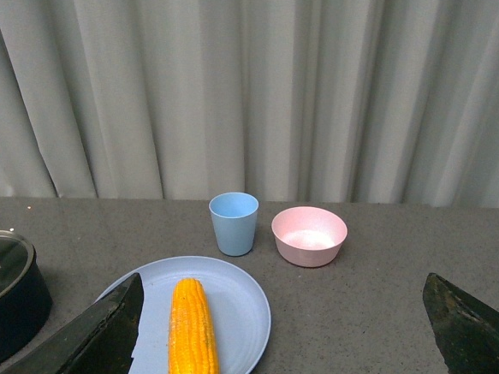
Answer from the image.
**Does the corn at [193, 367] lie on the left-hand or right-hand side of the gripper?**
Left

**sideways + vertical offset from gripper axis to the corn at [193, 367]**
Left: 0.062 m; down: 0.232 m

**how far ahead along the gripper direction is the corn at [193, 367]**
0.131 m

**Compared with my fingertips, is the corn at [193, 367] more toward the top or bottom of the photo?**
Bottom

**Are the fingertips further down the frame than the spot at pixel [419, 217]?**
Yes

